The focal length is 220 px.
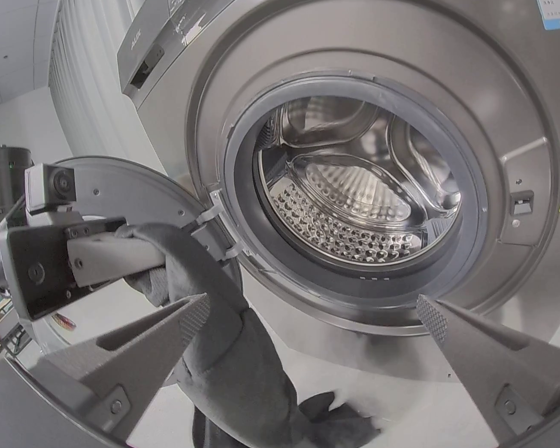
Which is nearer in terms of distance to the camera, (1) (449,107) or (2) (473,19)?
(2) (473,19)

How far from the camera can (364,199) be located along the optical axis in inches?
21.88

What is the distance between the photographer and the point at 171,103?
0.276 m

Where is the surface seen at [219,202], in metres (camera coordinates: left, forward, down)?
(0.100, 0.364, -0.034)

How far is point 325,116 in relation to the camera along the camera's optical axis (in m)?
0.476

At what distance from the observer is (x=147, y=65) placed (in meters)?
0.257

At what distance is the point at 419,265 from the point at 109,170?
47.9 centimetres

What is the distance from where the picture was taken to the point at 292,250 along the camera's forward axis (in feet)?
1.349

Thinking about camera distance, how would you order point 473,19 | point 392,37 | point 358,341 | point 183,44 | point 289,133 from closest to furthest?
point 473,19
point 392,37
point 183,44
point 358,341
point 289,133

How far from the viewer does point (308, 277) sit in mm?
379

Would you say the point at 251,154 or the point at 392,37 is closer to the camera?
the point at 392,37

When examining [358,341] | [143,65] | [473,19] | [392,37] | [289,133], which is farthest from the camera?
[289,133]

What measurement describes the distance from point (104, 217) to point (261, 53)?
1.042 feet

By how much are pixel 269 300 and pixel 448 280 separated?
0.350 metres

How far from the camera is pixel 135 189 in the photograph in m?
0.301

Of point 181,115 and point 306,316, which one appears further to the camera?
point 306,316

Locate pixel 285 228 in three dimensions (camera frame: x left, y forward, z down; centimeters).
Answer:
(-1.0, 42.2, 0.8)

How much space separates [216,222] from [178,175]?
110 millimetres

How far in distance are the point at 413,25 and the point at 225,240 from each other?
383mm

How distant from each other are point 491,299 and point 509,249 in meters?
0.080

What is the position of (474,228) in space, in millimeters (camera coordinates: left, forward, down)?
(-183, 166, 12)

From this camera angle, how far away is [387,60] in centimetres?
13.0

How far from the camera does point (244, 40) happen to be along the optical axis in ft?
0.579
